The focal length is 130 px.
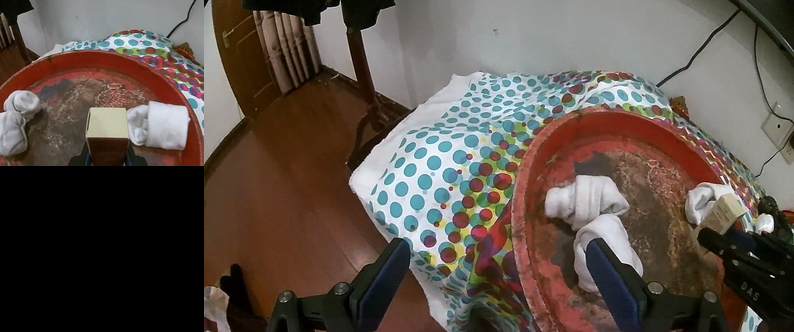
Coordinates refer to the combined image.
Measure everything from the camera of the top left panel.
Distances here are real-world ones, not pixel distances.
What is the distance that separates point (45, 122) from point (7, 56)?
6.921 feet

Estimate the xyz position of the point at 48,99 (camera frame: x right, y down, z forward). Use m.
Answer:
(-0.091, 0.026, 0.212)

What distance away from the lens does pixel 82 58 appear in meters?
0.254

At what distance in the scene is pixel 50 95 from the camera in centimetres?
21.9

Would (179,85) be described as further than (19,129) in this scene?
Yes

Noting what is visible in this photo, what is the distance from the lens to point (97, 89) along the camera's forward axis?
0.742ft

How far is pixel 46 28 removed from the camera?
895 millimetres

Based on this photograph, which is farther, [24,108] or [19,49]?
[19,49]

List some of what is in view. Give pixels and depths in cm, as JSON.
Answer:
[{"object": "worn round red tray", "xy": [183, 100], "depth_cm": 16.0}, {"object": "small box", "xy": [107, 133], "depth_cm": 8.2}]

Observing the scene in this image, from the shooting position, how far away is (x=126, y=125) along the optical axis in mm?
86

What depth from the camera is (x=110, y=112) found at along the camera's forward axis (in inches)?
3.76

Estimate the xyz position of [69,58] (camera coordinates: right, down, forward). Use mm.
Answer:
(-63, -48, 251)

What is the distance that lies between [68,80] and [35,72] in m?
0.071

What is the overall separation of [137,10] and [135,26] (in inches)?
2.38

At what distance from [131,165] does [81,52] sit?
217 mm

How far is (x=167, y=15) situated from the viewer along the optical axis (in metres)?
0.325

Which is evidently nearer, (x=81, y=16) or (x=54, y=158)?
(x=54, y=158)

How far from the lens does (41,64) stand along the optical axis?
9.28 inches
